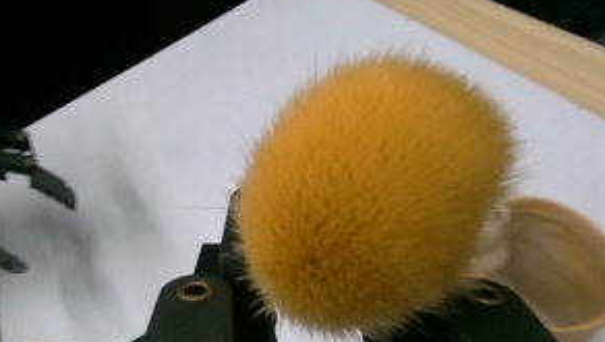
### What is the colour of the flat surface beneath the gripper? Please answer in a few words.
White or pale grey.

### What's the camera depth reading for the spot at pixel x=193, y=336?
~61mm

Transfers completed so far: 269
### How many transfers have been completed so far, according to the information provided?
A total of 269 transfers have been completed so far.

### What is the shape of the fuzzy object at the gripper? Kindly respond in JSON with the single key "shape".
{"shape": "roughly spherical"}

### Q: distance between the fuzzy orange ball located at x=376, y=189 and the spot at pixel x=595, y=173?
~352mm

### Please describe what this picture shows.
The picture shows a fuzzy, yellow-orange ball held between the dark jaws of a gripper above a white surface, with a round, light-brown container partly visible behind it.

